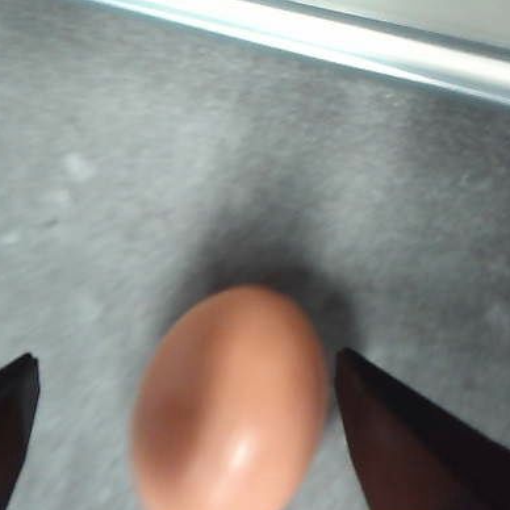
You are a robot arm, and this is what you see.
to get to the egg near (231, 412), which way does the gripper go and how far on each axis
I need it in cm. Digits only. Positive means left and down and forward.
[-0.8, +0.8, -0.3]
